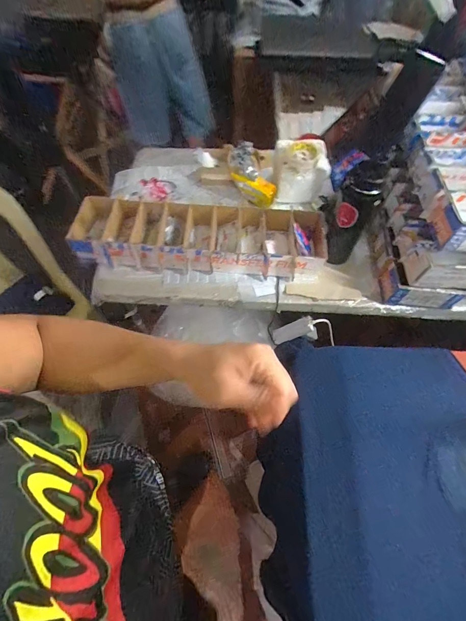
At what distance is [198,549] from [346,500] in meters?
0.963

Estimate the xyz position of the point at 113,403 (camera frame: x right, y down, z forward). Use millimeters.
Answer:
(-531, 411, 1331)

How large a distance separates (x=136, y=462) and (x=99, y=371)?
0.270m

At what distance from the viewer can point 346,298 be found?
2.411 feet

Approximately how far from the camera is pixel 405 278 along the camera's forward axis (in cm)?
67.5

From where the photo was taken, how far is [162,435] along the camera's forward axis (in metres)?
1.289

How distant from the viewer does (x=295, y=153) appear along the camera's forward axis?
2.670 ft

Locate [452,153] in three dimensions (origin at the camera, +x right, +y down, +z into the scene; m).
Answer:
(0.479, -0.343, 0.653)

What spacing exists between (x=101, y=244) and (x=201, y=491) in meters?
1.010

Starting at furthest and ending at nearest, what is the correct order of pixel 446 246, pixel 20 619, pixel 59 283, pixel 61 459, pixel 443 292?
pixel 59 283
pixel 443 292
pixel 446 246
pixel 61 459
pixel 20 619

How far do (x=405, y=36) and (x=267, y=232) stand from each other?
54.52 inches

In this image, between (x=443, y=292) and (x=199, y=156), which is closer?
(x=443, y=292)

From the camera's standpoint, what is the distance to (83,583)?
0.223 meters

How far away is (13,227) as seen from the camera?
1.010 meters

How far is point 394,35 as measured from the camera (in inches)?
56.02

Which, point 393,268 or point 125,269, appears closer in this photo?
point 393,268

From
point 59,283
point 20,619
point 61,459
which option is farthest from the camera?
point 59,283

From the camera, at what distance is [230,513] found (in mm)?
1137

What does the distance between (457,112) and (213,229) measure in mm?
656

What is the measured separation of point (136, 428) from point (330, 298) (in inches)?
40.23

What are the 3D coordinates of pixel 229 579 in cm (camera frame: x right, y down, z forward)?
(-1.2, 95.9, 106.8)

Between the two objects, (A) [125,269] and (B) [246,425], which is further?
(B) [246,425]

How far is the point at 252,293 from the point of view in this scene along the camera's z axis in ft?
2.456
